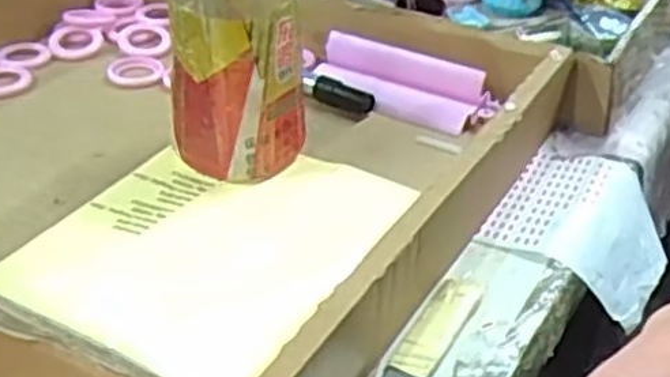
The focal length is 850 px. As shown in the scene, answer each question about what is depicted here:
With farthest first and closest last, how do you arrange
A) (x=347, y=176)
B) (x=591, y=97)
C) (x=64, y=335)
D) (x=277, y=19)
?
(x=591, y=97) → (x=347, y=176) → (x=277, y=19) → (x=64, y=335)

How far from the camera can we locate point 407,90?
0.548 metres

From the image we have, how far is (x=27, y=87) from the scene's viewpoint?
0.552 metres

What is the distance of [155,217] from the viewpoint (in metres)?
0.434

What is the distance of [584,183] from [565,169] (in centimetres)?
1.8

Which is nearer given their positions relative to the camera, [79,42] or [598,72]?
[598,72]

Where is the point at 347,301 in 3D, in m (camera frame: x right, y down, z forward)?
(0.005, 0.044, 0.325)

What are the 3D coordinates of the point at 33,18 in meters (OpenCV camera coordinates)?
(-0.214, -0.120, 0.609)

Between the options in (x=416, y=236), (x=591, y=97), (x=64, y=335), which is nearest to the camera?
(x=64, y=335)

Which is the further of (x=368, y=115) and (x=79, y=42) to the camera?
(x=79, y=42)

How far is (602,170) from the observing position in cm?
50.3

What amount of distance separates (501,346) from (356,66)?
24.1cm

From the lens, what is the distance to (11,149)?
19.45 inches

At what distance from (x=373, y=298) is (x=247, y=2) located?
0.215 meters

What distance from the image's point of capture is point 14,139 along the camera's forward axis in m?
0.500

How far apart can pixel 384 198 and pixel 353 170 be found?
24 millimetres

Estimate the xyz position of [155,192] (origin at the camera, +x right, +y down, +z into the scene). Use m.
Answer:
(-0.096, 0.002, 0.456)

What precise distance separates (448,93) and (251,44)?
0.543 ft

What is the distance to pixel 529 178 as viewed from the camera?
1.637 feet

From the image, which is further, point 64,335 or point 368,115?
point 368,115

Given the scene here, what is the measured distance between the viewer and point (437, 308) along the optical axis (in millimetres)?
398

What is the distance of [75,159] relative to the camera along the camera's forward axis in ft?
1.586
